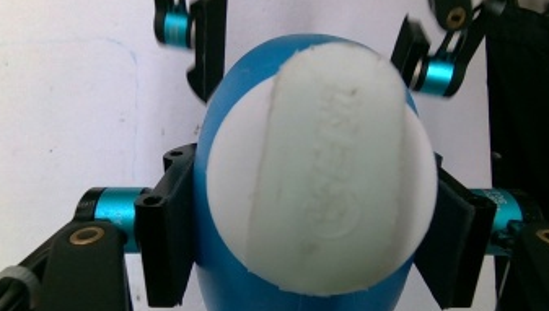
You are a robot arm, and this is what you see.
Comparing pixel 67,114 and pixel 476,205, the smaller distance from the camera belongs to pixel 476,205.
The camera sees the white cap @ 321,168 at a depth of 2.5 in.
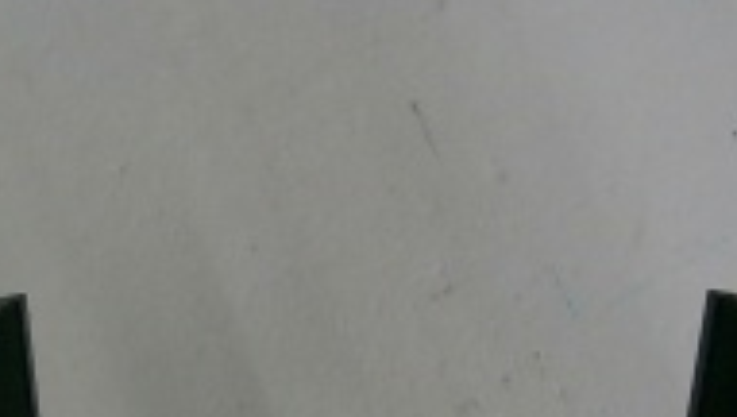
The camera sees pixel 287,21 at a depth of 8.0 in.
